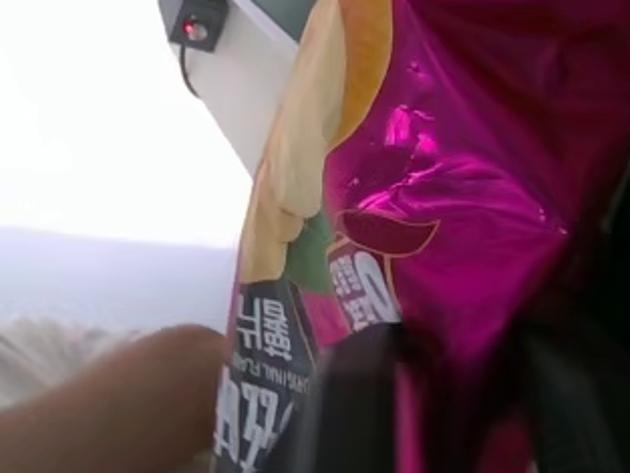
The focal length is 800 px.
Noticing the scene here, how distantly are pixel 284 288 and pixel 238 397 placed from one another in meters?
0.034

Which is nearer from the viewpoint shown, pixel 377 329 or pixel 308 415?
pixel 308 415

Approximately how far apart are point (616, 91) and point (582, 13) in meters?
0.010

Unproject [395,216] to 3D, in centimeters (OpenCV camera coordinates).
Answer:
(1.0, -0.3, 10.0)

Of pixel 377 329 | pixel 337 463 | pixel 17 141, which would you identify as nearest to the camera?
pixel 337 463

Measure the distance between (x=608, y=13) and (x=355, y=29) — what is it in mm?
33

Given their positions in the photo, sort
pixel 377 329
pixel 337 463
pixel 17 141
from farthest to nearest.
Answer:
pixel 17 141 > pixel 377 329 > pixel 337 463

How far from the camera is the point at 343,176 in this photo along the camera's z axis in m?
0.109

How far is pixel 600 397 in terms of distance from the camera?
72 mm

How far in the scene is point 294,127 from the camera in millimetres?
132

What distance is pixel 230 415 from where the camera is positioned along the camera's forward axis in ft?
0.551

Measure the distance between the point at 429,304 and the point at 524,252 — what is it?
1.4cm

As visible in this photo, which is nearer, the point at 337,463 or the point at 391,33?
the point at 337,463

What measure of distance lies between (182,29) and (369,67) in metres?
0.545

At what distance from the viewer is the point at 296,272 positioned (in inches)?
5.45

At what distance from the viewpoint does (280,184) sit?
0.142m

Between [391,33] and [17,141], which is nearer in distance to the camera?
[391,33]

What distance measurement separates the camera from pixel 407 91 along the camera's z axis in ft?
0.324

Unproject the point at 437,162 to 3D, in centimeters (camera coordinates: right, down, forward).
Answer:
(1.5, -0.9, 9.5)

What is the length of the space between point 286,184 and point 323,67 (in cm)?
2.7

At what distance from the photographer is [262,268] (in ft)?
0.501

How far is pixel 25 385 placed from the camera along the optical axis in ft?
2.250

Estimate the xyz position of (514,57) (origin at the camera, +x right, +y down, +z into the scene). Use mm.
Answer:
(23, -21, 91)
